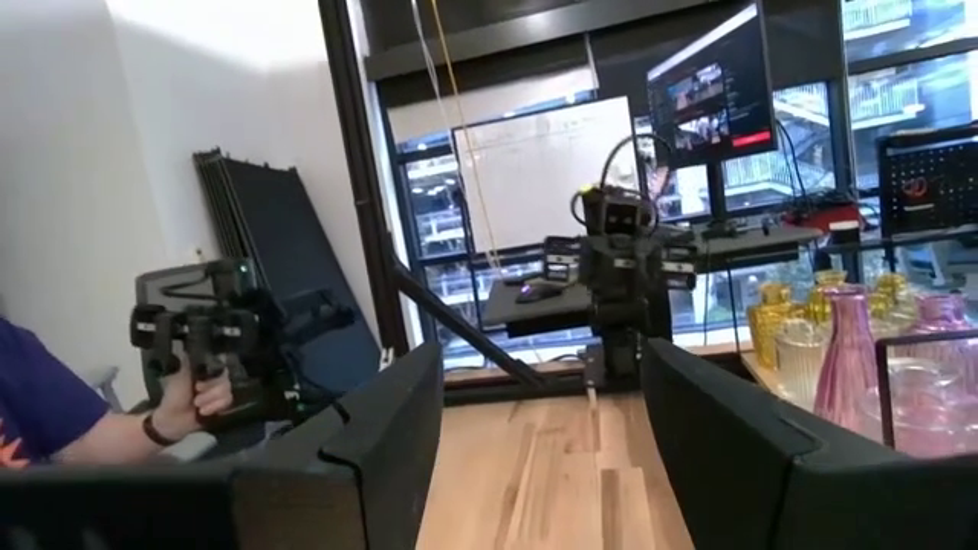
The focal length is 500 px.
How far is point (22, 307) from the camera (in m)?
2.737
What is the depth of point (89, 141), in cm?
257.1
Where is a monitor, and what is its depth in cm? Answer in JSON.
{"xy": [711, 106], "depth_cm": 124.7}
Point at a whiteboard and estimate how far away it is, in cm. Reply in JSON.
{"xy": [538, 153], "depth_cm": 328.6}
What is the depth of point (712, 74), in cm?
121.7
